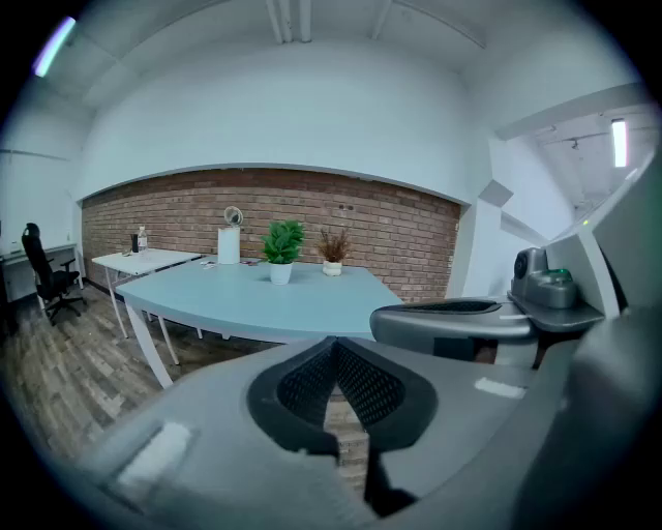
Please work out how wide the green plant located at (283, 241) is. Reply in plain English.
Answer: From the image, the width of the green plant located at (283, 241) is estimated at 14.2 centimeters.
